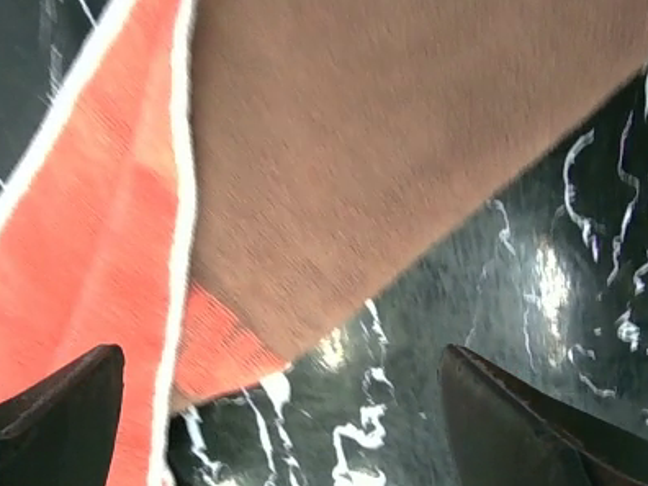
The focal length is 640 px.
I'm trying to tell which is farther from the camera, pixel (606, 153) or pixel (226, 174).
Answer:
pixel (226, 174)
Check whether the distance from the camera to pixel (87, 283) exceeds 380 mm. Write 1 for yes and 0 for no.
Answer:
0
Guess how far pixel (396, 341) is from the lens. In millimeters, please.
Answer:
around 239 mm
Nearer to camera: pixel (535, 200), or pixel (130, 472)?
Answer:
pixel (535, 200)
